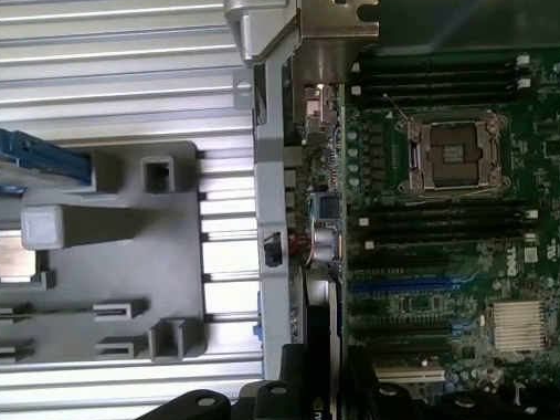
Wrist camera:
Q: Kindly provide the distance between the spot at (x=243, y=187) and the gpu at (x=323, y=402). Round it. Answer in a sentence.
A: It comes to 29 cm.
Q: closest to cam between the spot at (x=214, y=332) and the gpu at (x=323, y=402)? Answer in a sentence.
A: It looks like the gpu at (x=323, y=402) is nearer.
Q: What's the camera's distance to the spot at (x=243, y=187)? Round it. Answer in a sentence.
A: That's 42 cm.
